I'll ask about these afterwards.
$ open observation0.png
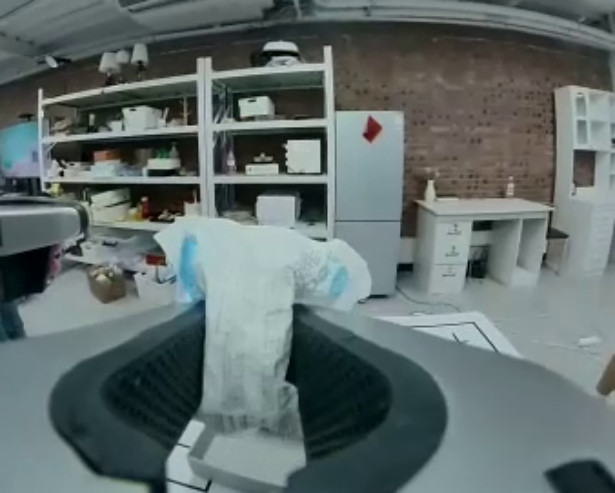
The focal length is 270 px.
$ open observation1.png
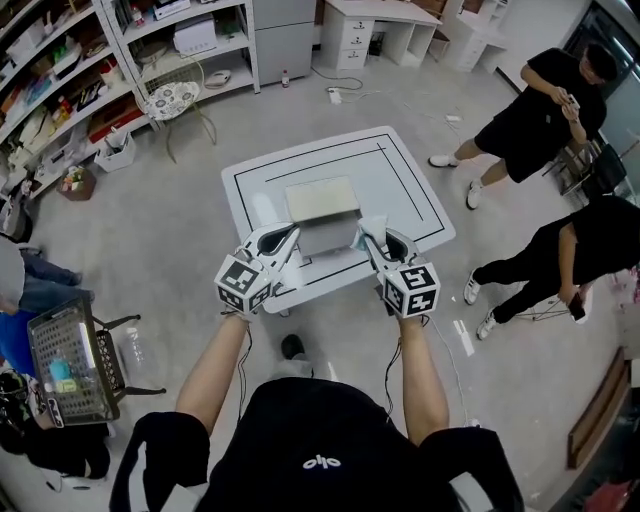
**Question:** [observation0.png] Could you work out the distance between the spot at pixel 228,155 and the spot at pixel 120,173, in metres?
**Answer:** roughly 1.07 m

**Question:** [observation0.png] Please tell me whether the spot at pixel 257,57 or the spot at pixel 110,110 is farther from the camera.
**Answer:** The spot at pixel 110,110 is deeper.

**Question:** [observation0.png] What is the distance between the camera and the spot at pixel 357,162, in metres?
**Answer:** I'd estimate 2.04 m.

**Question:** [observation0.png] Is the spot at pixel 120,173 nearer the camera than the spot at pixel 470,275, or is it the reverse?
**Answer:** Pretty sure it's the spot at pixel 120,173.

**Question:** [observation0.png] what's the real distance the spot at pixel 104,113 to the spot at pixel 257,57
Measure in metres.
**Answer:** About 2.05 m.

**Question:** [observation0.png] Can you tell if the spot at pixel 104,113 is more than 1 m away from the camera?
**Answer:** Yep.

